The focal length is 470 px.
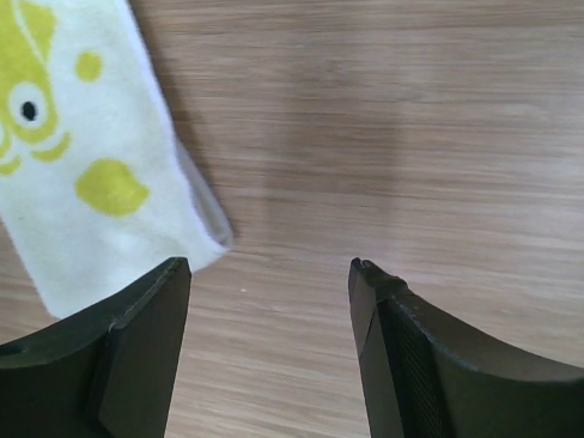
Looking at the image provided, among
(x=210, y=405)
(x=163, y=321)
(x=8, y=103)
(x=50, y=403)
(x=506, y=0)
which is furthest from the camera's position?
(x=210, y=405)

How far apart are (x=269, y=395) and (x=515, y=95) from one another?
0.618 ft

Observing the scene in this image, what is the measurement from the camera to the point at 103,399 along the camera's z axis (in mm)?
77

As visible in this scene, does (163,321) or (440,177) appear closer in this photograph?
(163,321)

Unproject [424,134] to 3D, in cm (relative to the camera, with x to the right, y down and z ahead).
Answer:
(5.5, -3.5, 19.5)

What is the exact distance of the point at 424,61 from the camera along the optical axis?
0.187 metres

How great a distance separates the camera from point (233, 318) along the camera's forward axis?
24.7cm

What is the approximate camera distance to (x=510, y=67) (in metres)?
0.180

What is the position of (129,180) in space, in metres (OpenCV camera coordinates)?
(-0.078, -0.019, 0.223)

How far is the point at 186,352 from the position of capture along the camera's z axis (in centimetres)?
26.2

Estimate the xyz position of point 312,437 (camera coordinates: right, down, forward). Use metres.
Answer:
(0.011, 0.119, 0.255)

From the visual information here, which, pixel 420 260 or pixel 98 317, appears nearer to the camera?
pixel 98 317

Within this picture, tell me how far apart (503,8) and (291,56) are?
83mm

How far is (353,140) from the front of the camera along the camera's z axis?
8.01 inches

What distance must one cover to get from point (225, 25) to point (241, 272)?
11.7cm

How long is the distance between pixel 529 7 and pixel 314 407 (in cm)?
20.7

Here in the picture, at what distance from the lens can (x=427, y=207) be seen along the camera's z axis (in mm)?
203

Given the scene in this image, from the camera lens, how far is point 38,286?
10.20 inches

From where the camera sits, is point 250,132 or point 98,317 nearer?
point 98,317

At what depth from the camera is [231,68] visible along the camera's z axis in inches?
8.21

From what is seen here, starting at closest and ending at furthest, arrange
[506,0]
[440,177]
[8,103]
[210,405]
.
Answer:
[506,0], [440,177], [8,103], [210,405]

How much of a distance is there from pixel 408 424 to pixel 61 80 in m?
0.211

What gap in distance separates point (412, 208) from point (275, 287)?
0.254ft
